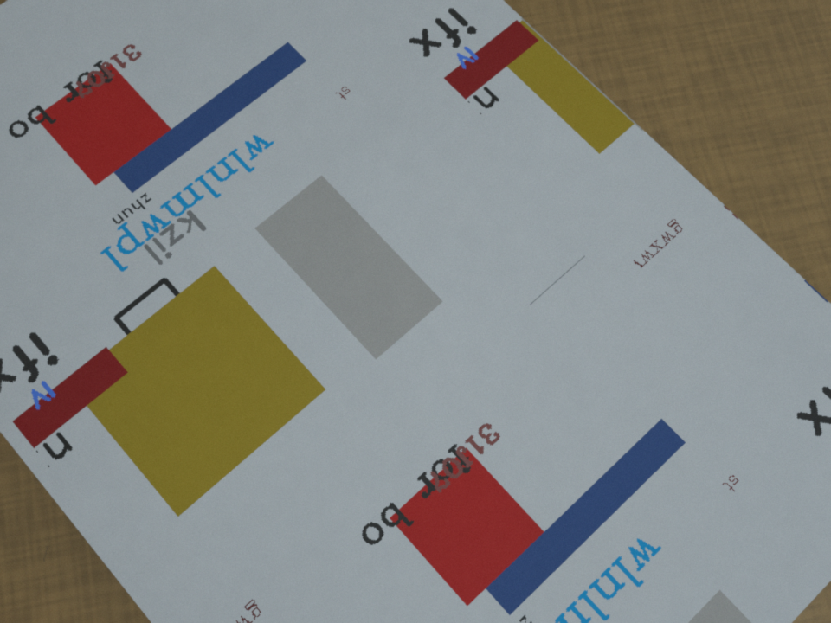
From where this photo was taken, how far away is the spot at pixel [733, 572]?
approx. 0.218 metres

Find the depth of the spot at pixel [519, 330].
approx. 0.234 metres

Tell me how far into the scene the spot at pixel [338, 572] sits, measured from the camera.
approx. 0.216 metres

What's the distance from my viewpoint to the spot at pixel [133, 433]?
approx. 0.224 metres

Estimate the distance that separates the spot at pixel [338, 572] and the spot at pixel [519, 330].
approx. 0.071 metres

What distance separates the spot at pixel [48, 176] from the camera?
approx. 0.244 metres

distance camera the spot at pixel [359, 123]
approx. 0.250 metres

